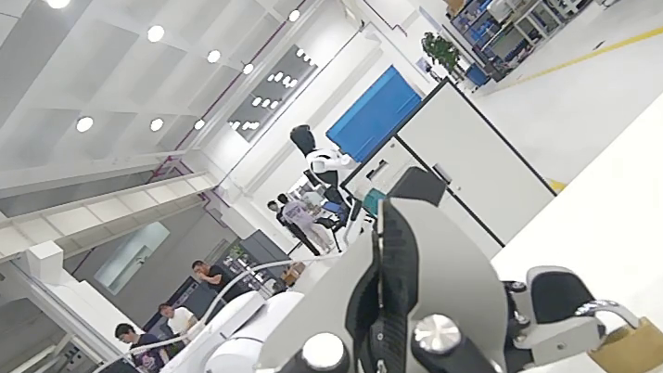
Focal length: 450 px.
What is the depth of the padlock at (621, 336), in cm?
29.3
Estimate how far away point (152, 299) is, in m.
5.74
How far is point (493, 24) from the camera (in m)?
5.54
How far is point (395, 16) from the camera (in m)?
5.92
